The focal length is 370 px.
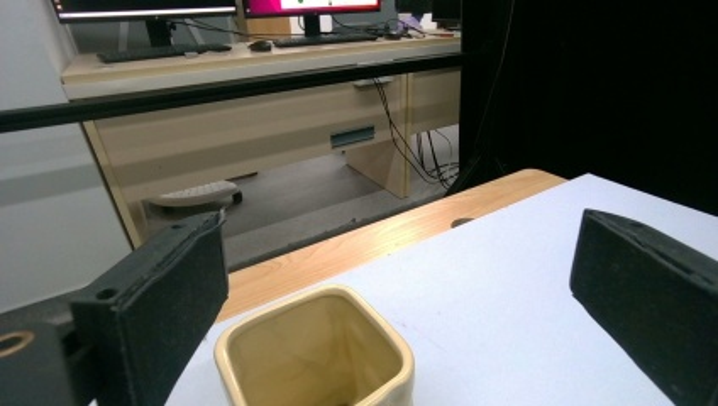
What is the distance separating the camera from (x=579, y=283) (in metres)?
0.090

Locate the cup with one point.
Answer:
(314, 354)

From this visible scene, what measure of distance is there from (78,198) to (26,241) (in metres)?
0.193

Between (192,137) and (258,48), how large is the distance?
41.1 centimetres

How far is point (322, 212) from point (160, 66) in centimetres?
92.6

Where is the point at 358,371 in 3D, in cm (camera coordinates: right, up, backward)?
(-0.1, -11.3, -24.5)

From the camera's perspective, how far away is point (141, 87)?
108.3 centimetres

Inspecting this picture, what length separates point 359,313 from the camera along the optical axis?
0.209m

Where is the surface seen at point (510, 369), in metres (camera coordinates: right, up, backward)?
(0.120, -0.133, -0.291)

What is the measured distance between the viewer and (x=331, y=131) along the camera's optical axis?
154.6 centimetres

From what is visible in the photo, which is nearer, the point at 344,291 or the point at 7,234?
the point at 344,291

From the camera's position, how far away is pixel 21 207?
1.070m

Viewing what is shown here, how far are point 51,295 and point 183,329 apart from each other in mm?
1540

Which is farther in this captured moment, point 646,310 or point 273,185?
point 273,185

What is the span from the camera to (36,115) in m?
0.771

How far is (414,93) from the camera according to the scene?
1.705 meters

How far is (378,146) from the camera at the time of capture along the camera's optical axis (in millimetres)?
1926

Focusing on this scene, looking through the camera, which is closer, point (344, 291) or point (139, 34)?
point (344, 291)
